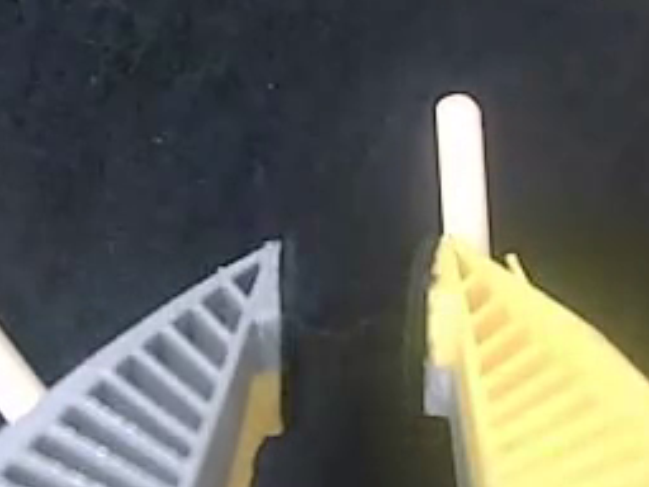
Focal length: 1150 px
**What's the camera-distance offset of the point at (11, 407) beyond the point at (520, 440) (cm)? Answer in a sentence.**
The depth of the point at (11, 407) minus the depth of the point at (520, 440) comes out to 4.4 centimeters.

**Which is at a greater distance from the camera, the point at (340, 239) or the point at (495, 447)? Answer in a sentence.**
Between the point at (340, 239) and the point at (495, 447), the object deeper in the scene is the point at (340, 239).

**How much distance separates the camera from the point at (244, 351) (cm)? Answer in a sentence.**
Relative to the camera, the point at (244, 351) sits at a depth of 11.6 centimeters.

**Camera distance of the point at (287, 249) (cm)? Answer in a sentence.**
Measured from the camera, the point at (287, 249) is 14.9 centimeters away.

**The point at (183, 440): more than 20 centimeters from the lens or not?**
no

